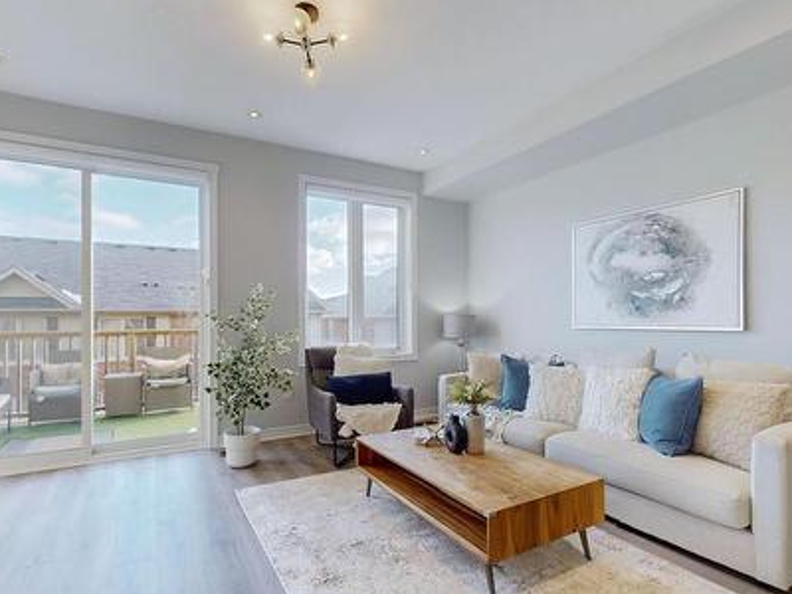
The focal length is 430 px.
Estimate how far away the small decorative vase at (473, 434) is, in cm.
242.4
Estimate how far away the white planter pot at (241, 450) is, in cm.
343.6
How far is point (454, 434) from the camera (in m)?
2.434
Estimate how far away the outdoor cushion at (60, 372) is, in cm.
349.4
